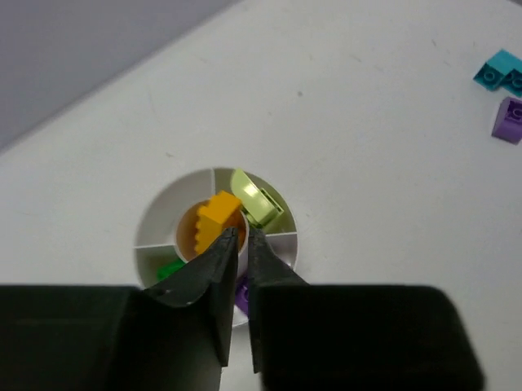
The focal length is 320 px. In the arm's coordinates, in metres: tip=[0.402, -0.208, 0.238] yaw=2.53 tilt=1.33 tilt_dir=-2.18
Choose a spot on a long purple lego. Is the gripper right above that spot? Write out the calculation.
Long purple lego: pixel (508, 124)
Where the gripper would land: (257, 301)
Gap right in the image ≈ 0.325 m
Gap up in the image ≈ 0.213 m
Image right, in the arm's axes = (cos(yaw), sin(yaw)) = (cos(2.53), sin(2.53)) = (-0.819, 0.574)
Image up, in the arm's axes = (-sin(yaw), cos(yaw)) = (-0.574, -0.819)
Move = gap right · image right + gap up · image up = 0.325 · (-0.819, 0.574) + 0.213 · (-0.574, -0.819) = (-0.388, 0.012) m
New position = tip + move = (0.402, -0.208) + (-0.388, 0.012) = (0.014, -0.196) m
Length of the move = √((-0.388)² + 0.012²) = 0.388 m
Lined up (within 0.02 m)? 0.388 ≥ 0.02, so no
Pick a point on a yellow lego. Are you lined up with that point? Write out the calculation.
Yellow lego: pixel (220, 215)
Where the gripper would land: (257, 301)
Gap right in the image ≈ -0.024 m
Gap up in the image ≈ 0.044 m
Image right, in the arm's axes = (cos(yaw), sin(yaw)) = (cos(2.53), sin(2.53)) = (-0.819, 0.574)
Image up, in the arm's axes = (-sin(yaw), cos(yaw)) = (-0.574, -0.819)
Move = gap right · image right + gap up · image up = -0.024 · (-0.819, 0.574) + 0.044 · (-0.574, -0.819) = (-0.006, -0.050) m
New position = tip + move = (0.402, -0.208) + (-0.006, -0.050) = (0.396, -0.258) m
Length of the move = √((-0.006)² + (-0.050)²) = 0.050 m
Lined up (within 0.02 m)? 0.050 ≥ 0.02, so no
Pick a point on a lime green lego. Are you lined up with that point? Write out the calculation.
Lime green lego: pixel (262, 208)
Where the gripper would land: (257, 301)
Gap right in the image ≈ 0.008 m
Gap up in the image ≈ 0.058 m
Image right, in the arm's axes = (cos(yaw), sin(yaw)) = (cos(2.53), sin(2.53)) = (-0.819, 0.574)
Image up, in the arm's axes = (-sin(yaw), cos(yaw)) = (-0.574, -0.819)
Move = gap right · image right + gap up · image up = 0.008 · (-0.819, 0.574) + 0.058 · (-0.574, -0.819) = (-0.040, -0.043) m
New position = tip + move = (0.402, -0.208) + (-0.040, -0.043) = (0.362, -0.251) m
Length of the move = √((-0.040)² + (-0.043)²) = 0.059 m
Lined up (within 0.02 m)? 0.059 ≥ 0.02, so no
